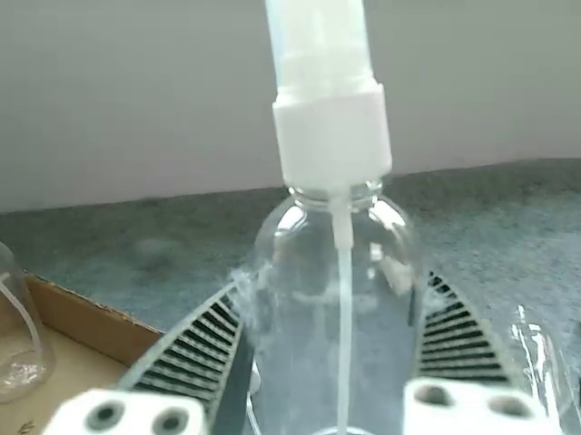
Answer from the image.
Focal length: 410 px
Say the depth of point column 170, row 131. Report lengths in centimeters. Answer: 43.2 cm.
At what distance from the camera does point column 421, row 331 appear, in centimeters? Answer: 9.9 cm.
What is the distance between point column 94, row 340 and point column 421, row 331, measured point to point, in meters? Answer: 0.241 m.
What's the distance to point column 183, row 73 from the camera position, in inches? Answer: 16.0 in.
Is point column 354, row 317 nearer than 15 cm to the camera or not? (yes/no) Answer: Yes.
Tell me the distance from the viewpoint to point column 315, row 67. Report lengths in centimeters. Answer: 8.4 cm.
